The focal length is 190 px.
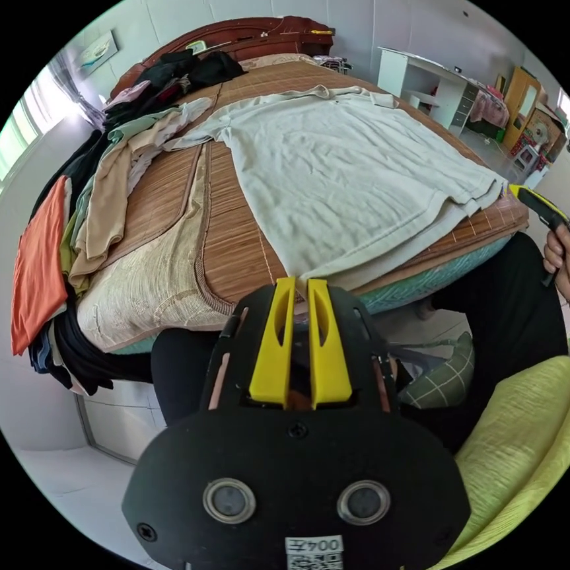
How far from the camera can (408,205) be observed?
21.1 cm

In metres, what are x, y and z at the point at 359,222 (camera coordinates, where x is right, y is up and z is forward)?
(0.092, 0.079, 0.214)

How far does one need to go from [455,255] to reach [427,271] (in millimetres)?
55

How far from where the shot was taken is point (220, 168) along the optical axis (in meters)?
0.34

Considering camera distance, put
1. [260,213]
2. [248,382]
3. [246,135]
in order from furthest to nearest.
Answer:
[246,135] > [260,213] > [248,382]

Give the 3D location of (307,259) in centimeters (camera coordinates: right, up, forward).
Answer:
(2.4, 2.7, 19.9)

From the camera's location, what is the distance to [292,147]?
0.32 meters

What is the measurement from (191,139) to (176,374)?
551 millimetres

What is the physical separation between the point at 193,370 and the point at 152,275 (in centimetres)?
13.1

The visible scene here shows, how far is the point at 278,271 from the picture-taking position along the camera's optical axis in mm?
200

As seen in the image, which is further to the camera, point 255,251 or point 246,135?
point 246,135

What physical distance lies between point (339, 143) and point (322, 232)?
261 mm

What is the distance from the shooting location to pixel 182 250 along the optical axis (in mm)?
227

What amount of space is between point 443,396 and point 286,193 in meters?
0.39

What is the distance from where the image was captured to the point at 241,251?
21.7 centimetres

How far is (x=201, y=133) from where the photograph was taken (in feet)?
1.25

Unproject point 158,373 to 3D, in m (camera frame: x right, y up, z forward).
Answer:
(-0.173, -0.118, 0.203)

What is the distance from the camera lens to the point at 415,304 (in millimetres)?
728

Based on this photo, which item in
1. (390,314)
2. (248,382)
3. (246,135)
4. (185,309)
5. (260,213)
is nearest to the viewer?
(248,382)

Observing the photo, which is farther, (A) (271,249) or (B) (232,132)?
(B) (232,132)

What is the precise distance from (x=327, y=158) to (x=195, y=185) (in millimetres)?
262

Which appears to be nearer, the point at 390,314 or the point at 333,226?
the point at 333,226

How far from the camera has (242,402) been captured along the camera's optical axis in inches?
2.30
